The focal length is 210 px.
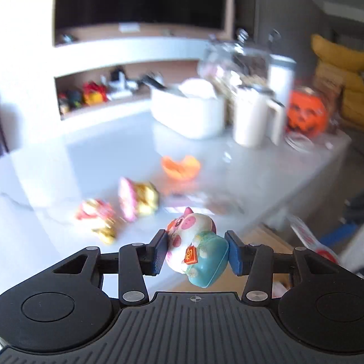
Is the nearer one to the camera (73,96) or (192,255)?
(192,255)

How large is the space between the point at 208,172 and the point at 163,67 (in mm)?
1803

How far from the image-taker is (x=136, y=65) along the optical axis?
65.84 inches

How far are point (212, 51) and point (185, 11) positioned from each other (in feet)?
4.86

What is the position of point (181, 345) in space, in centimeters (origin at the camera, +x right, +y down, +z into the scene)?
(-0.1, 4.1, 4.1)

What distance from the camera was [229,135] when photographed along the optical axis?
1.811ft

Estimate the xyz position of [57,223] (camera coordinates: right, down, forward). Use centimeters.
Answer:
(-19.9, 6.5, 28.7)

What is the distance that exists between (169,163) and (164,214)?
111 mm

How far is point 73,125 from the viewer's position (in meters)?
1.34

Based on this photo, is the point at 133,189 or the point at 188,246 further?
the point at 133,189

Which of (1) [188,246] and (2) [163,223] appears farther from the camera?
(2) [163,223]

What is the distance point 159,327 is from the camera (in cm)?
4.7

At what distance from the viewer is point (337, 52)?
3.877 ft

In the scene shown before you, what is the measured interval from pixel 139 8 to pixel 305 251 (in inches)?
73.71

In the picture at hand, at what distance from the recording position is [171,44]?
1454mm

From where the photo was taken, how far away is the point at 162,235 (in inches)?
4.90

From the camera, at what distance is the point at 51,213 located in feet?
1.00
